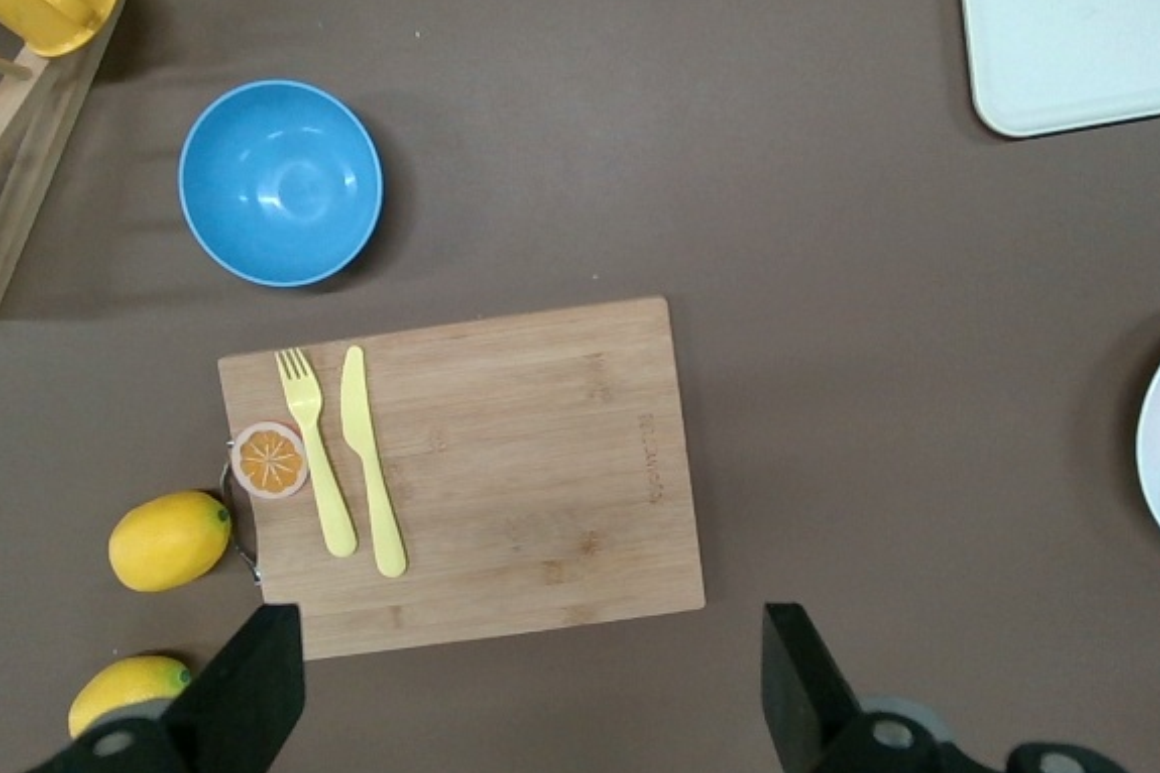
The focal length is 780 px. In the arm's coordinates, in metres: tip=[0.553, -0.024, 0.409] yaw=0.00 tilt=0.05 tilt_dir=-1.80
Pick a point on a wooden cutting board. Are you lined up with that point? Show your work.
Wooden cutting board: pixel (529, 432)
Where the gripper would land: (575, 336)
Gap right in the image ≈ -0.035 m
Gap up in the image ≈ -0.070 m
Image right, in the arm's axes = (cos(yaw), sin(yaw)) = (cos(0.00), sin(0.00)) = (1.000, 0.000)
Image up, in the arm's axes = (-sin(yaw), cos(yaw)) = (0.000, 1.000)
Move = gap right × image right + gap up × image up = -0.035 × (1.000, 0.000) + (-0.070) × (0.000, 1.000) = (-0.035, -0.070) m
Goal = tip + move = (0.553, -0.024) + (-0.035, -0.070) = (0.518, -0.094) m
Distance to move = √((-0.035)² + (-0.070)²) = 0.078 m
Lined up (within 0.02 m)? 0.078 ≥ 0.02, so no
